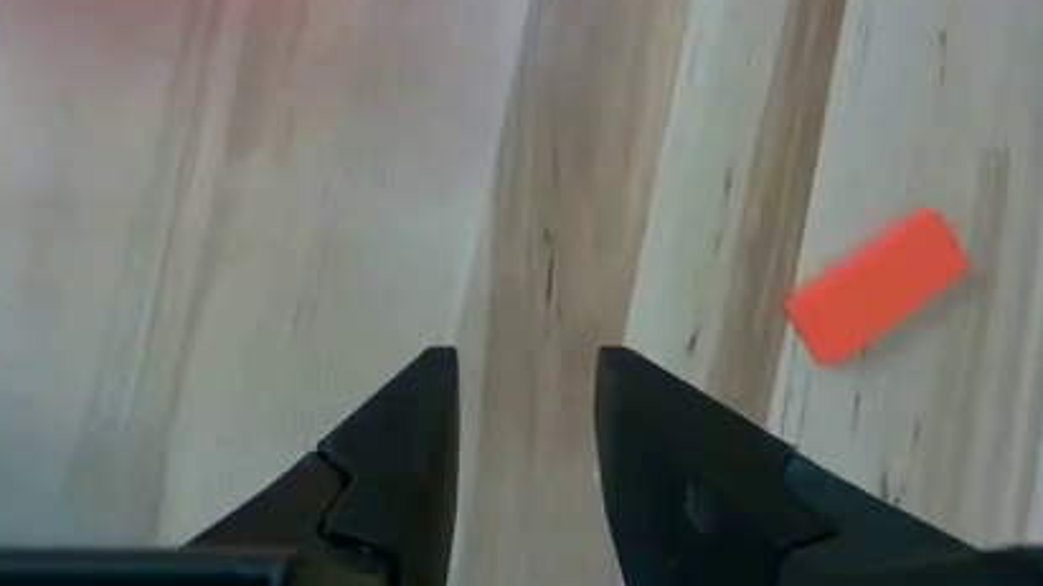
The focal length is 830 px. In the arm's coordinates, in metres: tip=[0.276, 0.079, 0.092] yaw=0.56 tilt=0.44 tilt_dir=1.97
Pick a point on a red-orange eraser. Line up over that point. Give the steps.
Red-orange eraser: at (884, 285)
Going straight down, the gripper lands at: (473, 355)
Gap right in the picture ≈ 0.115 m
Gap up in the picture ≈ 0.019 m
Picture right, in the arm's axes = (cos(yaw), sin(yaw)) = (cos(0.56), sin(0.56)) = (0.847, 0.531)
Picture up, in the arm's axes = (-sin(yaw), cos(yaw)) = (-0.531, 0.847)
Move = gap right × picture right + gap up × picture up = 0.115 × (0.847, 0.531) + 0.019 × (-0.531, 0.847) = (0.087, 0.077) m
Goal = tip + move = (0.276, 0.079) + (0.087, 0.077) = (0.363, 0.156) m
Length of the move = √(0.087² + 0.077²) = 0.116 m
Lined up before moving (within 0.02 m)? 0.116 ≥ 0.02, so no
